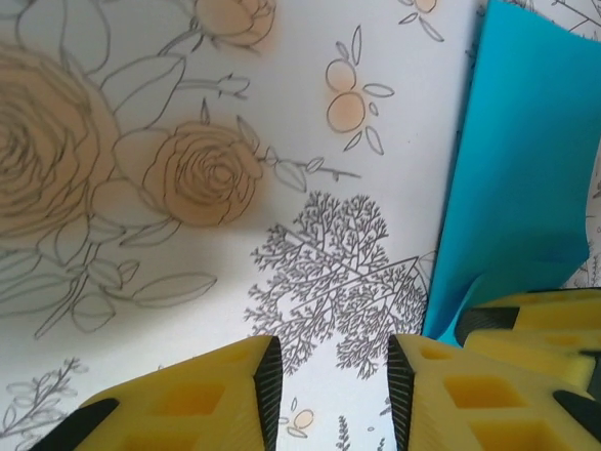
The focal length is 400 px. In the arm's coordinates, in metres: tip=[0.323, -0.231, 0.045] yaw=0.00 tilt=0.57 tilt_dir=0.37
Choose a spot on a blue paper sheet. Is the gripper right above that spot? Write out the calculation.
Blue paper sheet: pixel (513, 233)
Going straight down, the gripper lands at: (281, 299)
Offset right in the image ≈ 0.103 m
Offset up in the image ≈ 0.003 m
Image right, in the arm's axes = (cos(yaw), sin(yaw)) = (cos(0.00), sin(0.00)) = (1.000, 0.000)
Image up, in the arm's axes = (-sin(yaw), cos(yaw)) = (0.000, 1.000)
Move = offset right × image right + offset up × image up = 0.103 × (1.000, 0.000) + 0.003 × (0.000, 1.000) = (0.103, 0.003) m
New position = tip + move = (0.323, -0.231) + (0.103, 0.003) = (0.426, -0.228) m
Distance to move = √(0.103² + 0.003²) = 0.103 m
Lined up (within 0.02 m)? 0.103 ≥ 0.02, so no
